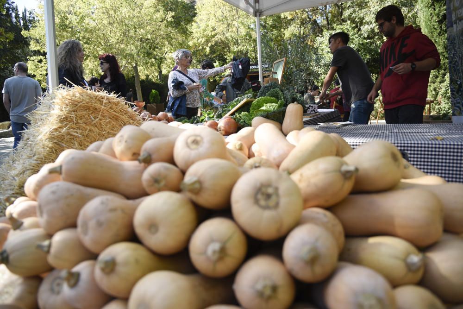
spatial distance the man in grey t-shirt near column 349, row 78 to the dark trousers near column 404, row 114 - 0.89 metres
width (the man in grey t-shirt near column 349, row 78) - 0.51 metres
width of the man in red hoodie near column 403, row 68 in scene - 0.52 metres
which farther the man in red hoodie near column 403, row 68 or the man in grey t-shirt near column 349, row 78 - the man in grey t-shirt
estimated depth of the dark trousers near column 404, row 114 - 3.99 metres
